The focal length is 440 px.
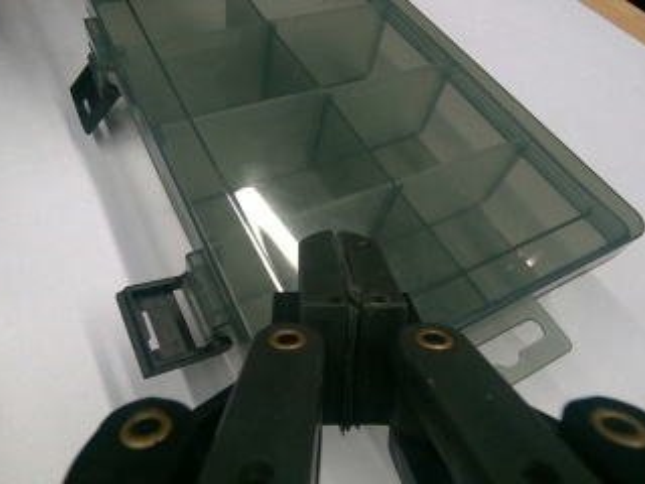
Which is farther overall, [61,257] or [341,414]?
[61,257]

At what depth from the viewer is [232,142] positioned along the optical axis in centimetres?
16.1

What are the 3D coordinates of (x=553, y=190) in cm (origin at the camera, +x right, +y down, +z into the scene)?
(8.6, -1.9, 16.8)

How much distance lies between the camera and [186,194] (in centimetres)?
12.7

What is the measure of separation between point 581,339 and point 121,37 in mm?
214

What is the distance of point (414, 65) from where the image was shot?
213mm

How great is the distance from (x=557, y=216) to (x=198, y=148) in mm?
133

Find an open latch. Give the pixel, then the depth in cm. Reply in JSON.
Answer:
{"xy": [168, 327], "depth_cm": 11.9}

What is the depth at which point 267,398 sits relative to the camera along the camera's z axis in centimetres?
5.8

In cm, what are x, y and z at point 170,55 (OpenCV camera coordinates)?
(-6.1, -7.5, 17.2)

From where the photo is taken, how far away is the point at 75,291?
0.494 ft

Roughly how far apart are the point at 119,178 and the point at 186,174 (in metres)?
0.068

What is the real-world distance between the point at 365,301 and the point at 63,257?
5.10 inches

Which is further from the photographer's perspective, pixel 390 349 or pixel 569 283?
pixel 569 283

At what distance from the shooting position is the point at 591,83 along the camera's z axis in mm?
280

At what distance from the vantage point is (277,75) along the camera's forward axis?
0.195 m

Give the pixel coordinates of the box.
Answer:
(355, 130)

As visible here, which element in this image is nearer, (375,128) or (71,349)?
(71,349)

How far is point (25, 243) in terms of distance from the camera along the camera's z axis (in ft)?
0.516
